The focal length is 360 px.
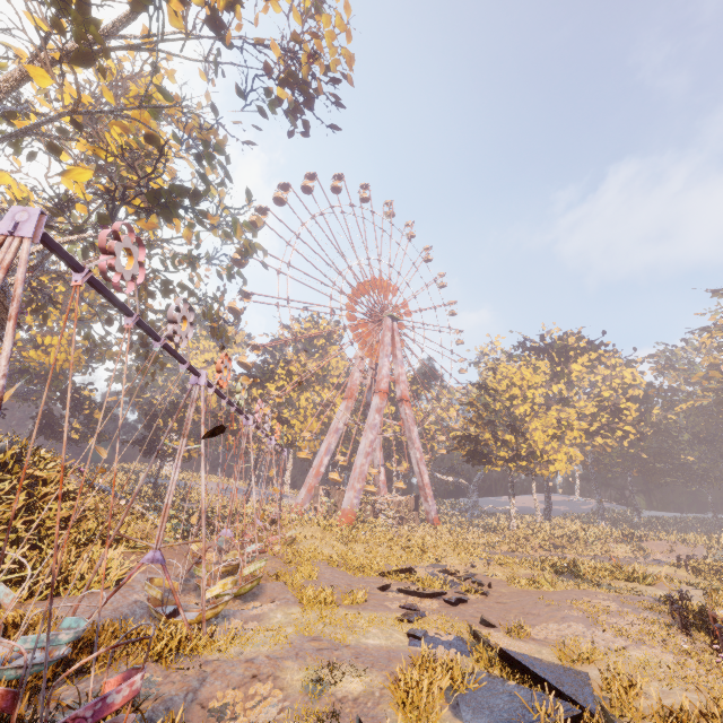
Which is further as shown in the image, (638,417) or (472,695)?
(638,417)

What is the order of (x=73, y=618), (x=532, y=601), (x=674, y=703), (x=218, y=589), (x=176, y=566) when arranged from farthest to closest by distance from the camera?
(x=176, y=566) → (x=532, y=601) → (x=218, y=589) → (x=73, y=618) → (x=674, y=703)

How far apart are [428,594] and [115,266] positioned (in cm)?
1431

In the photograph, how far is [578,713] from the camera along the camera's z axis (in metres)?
5.75

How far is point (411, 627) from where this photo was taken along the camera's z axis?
980cm

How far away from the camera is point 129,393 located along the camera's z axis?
7606 cm

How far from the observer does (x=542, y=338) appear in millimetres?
63844

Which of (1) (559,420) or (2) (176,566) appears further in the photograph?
(1) (559,420)

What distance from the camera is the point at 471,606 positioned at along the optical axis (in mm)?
12953

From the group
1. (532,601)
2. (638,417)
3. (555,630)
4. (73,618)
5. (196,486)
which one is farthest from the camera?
(638,417)

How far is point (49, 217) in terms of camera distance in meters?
24.8

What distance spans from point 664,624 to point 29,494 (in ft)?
67.4

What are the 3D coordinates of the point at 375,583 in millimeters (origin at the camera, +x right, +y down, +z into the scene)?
(593, 9316, 15172)

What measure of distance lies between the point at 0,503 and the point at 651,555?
5281 centimetres

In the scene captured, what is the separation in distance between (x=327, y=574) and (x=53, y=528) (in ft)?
34.5

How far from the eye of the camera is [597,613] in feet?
39.2

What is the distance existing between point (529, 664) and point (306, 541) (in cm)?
2098

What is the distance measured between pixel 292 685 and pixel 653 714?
21.1 feet

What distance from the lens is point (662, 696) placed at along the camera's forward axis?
699 cm

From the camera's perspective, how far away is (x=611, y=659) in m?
8.62

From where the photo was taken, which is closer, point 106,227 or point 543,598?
point 543,598

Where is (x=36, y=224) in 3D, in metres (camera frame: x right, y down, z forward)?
(-3.94, -1.66, 4.38)

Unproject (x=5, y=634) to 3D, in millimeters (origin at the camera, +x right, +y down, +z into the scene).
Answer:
(-7217, 5525, 7320)
